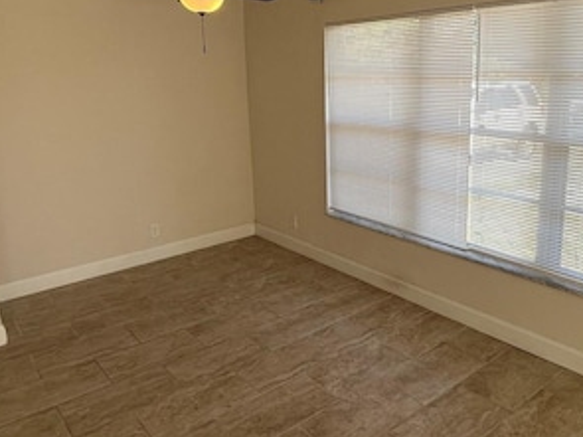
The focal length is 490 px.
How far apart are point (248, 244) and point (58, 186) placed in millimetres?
1906

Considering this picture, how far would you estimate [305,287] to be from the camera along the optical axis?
168 inches

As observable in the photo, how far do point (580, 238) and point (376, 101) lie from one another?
5.93 ft

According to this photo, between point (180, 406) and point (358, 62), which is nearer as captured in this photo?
point (180, 406)

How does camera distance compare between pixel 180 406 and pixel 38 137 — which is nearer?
pixel 180 406

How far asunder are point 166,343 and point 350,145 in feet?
6.96

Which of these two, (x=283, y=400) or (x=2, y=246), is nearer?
(x=283, y=400)

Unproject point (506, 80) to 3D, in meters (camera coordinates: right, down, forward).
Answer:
(1.35, -0.87, 2.90)

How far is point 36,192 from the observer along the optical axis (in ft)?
14.1

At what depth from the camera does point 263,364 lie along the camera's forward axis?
324 cm

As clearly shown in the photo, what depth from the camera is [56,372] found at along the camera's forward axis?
3.29m

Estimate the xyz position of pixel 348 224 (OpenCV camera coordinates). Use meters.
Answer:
(0.53, 0.02, 4.37)

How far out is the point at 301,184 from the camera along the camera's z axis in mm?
4828

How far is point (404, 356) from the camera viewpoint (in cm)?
323

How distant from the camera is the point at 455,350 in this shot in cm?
324

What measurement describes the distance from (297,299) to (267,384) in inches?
43.2

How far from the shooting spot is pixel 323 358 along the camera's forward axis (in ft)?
10.7

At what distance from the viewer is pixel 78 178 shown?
4.46 m

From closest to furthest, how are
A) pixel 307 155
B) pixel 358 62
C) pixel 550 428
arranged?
pixel 550 428, pixel 358 62, pixel 307 155

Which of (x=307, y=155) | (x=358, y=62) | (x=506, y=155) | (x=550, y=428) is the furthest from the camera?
(x=307, y=155)

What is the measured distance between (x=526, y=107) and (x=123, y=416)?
9.51 feet

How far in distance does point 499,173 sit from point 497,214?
28cm

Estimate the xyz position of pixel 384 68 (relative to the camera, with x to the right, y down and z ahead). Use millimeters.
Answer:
(738, -1190, 3706)
